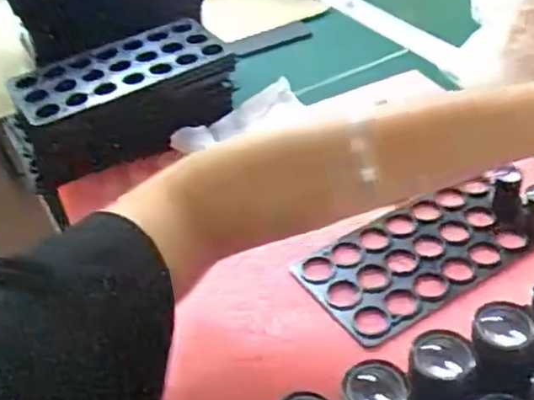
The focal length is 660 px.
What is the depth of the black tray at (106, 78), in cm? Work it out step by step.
Opposite edges: (15, 106), (213, 36)
Physical size: about 19.6 cm
Size in the image = sqrt((213 - 15)^2 + (106 - 36)^2) = 210 px
Depth = focal length * physical size / size in the image = 660 * 19.6 / 210 = 61.6 cm
